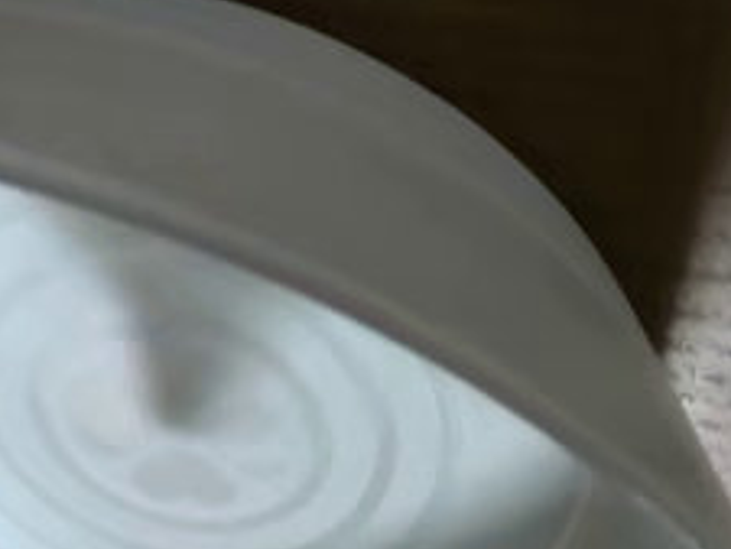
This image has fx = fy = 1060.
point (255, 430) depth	4.3 inches
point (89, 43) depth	2.9 inches
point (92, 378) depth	4.3 inches
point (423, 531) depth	4.6 inches
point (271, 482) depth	4.5 inches
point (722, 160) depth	3.5 inches
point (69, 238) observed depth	3.9 inches
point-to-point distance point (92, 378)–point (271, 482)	0.9 inches
